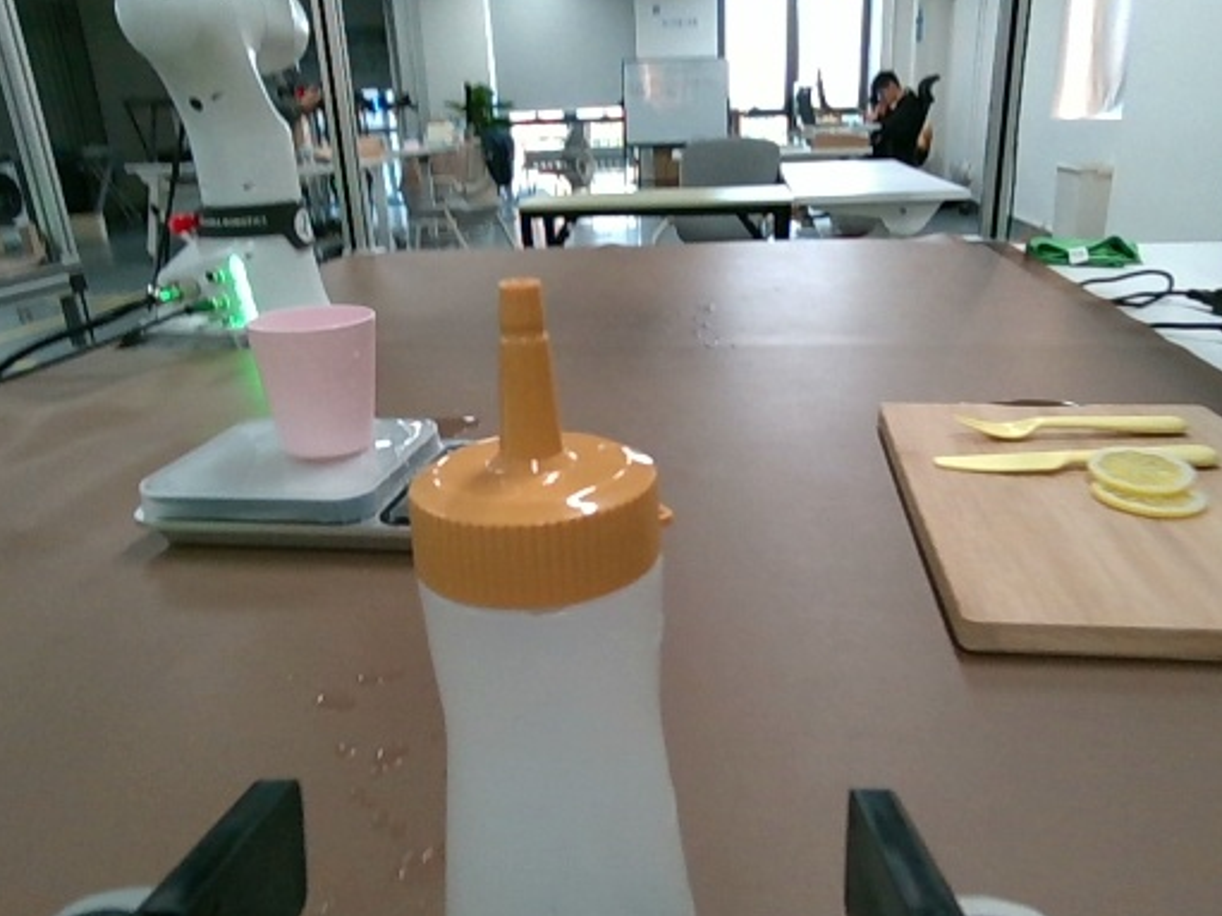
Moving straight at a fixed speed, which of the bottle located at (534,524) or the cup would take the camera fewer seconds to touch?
the bottle

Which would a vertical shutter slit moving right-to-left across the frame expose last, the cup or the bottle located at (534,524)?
the cup

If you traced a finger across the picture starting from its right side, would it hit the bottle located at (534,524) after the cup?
no

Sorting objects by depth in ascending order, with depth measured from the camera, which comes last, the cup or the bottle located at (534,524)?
the cup

